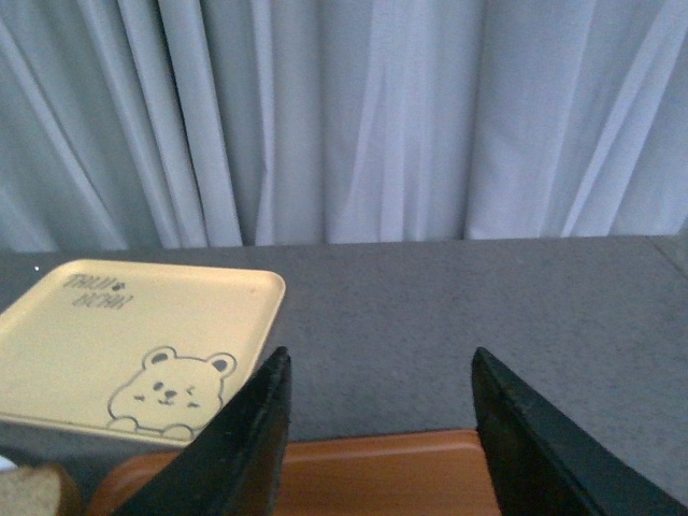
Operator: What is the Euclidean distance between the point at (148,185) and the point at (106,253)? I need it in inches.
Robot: Approximately 5.4in.
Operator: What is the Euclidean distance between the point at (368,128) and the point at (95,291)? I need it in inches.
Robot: Approximately 14.8in.
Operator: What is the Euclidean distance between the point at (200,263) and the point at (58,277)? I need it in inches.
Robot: Approximately 6.9in.
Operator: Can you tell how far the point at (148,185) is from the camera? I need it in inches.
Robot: Approximately 20.6in.
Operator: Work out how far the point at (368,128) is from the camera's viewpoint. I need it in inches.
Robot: Approximately 18.2in.
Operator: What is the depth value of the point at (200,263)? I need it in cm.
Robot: Approximately 55.4cm.
